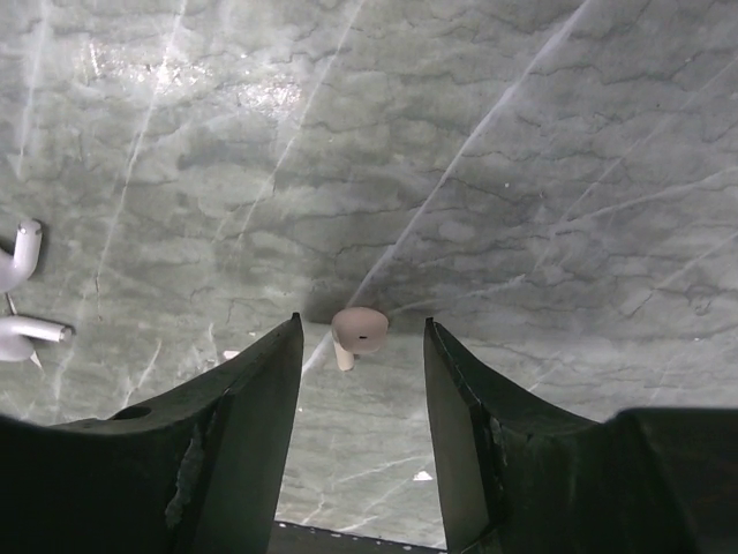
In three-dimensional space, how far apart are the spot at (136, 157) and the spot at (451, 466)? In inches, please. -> They're about 4.5 in apart.
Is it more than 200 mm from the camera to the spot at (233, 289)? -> No
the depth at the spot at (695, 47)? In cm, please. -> The depth is 9.8 cm.
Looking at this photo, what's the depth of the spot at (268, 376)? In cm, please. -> 10.5 cm from the camera.
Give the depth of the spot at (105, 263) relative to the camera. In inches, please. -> It's roughly 6.0 in from the lens.
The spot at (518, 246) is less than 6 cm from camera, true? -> No
